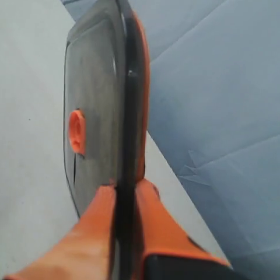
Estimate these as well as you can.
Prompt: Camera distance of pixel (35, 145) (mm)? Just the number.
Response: 389

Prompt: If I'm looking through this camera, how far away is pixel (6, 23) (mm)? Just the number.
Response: 440

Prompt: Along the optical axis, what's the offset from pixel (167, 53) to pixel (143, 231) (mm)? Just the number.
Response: -453

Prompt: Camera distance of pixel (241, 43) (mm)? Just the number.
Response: 470

